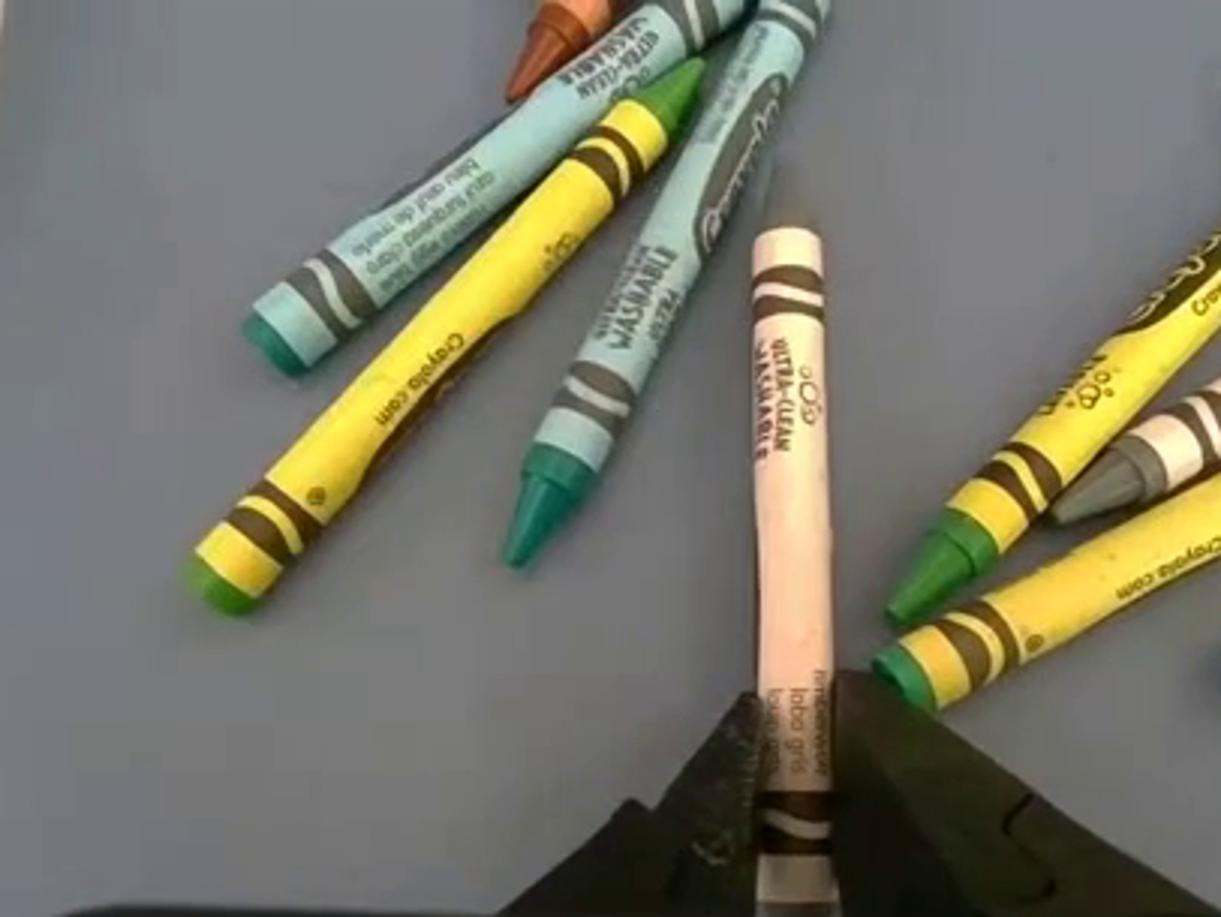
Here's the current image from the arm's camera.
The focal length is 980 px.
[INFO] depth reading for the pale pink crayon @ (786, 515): 9.8 cm
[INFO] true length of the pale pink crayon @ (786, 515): 7.2 cm
